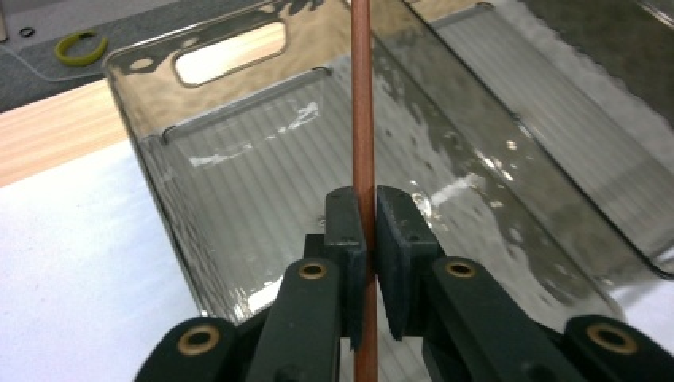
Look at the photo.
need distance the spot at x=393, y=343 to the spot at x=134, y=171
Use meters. 0.218
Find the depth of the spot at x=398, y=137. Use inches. 9.7
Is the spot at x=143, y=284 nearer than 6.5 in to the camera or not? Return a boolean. False
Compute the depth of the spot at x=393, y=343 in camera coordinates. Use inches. 8.1
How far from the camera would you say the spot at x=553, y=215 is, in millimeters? 190
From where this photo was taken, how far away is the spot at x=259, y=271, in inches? 8.7
